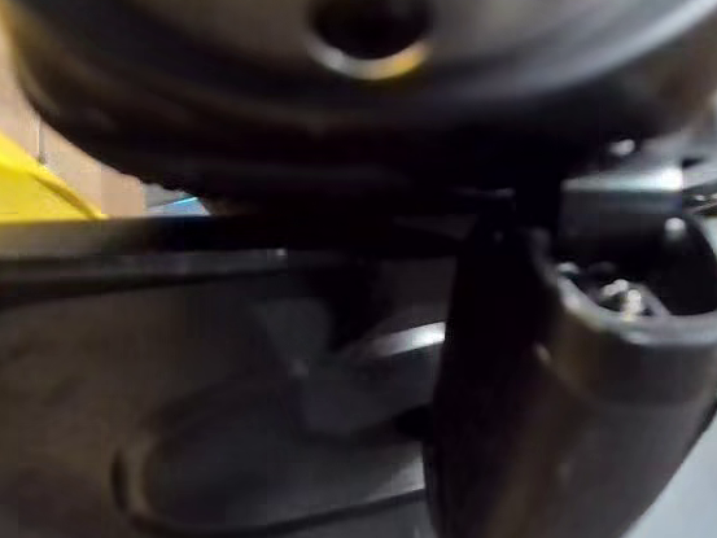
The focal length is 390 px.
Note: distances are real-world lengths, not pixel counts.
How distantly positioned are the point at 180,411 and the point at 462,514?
0.181ft

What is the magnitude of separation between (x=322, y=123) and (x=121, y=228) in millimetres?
40

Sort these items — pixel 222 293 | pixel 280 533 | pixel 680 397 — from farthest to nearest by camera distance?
pixel 280 533 > pixel 222 293 > pixel 680 397

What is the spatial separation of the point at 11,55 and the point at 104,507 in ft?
0.270

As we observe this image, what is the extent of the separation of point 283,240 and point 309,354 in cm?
2.3

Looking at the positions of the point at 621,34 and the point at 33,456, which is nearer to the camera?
the point at 621,34

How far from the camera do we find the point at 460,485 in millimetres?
63

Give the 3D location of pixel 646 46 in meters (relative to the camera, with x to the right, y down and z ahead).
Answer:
(0.033, -0.026, 0.046)

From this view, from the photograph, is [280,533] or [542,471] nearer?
[542,471]

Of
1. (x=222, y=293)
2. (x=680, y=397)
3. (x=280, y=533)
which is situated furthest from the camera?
(x=280, y=533)

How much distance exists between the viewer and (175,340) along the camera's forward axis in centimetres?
6.8

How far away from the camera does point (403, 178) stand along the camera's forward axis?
0.187 feet

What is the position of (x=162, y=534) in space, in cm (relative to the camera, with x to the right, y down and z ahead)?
(-4.4, 6.0, 8.5)

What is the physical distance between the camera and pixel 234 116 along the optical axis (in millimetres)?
50

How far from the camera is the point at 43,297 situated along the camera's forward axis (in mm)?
62

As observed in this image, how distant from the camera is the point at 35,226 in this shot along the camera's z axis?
0.216 feet

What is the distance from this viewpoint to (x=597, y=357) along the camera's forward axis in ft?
0.139

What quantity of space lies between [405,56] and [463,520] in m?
0.070

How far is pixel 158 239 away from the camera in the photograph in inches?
2.52

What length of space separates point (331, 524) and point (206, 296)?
6.9 cm

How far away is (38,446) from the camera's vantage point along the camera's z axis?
71mm

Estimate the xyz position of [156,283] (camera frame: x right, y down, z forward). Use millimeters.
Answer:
(-32, 2, 63)
